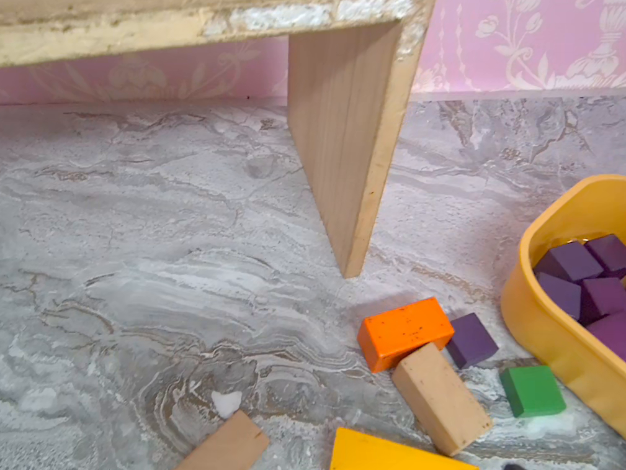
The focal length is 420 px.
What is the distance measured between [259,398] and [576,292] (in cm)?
24.4

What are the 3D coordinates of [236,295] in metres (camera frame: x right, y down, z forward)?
(-0.063, 0.046, 0.335)

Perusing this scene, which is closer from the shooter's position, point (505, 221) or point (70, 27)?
point (70, 27)

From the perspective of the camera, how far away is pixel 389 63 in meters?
0.212

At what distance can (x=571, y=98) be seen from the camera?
0.527 meters

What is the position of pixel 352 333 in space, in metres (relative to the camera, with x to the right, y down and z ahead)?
(0.029, 0.072, 0.324)

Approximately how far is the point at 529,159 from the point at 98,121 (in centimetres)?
46.4

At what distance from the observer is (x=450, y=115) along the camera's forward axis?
49.2cm

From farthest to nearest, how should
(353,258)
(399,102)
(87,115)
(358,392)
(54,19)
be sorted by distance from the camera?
(87,115), (353,258), (358,392), (399,102), (54,19)

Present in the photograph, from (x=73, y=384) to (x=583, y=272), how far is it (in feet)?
1.263

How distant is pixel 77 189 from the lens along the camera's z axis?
1.278ft

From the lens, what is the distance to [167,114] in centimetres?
46.2

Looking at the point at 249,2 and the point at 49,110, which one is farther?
the point at 49,110

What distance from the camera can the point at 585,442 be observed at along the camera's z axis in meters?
0.289

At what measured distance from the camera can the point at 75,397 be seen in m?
0.278

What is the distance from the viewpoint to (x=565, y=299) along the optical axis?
31.5 centimetres

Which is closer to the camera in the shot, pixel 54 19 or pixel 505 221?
pixel 54 19

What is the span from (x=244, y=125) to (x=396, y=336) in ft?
0.917

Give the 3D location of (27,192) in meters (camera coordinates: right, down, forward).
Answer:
(-0.271, -0.037, 0.384)

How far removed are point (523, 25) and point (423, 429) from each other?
0.436 meters

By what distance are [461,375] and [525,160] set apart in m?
0.250

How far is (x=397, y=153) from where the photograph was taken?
44.9 cm

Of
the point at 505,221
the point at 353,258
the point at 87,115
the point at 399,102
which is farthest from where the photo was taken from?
the point at 87,115
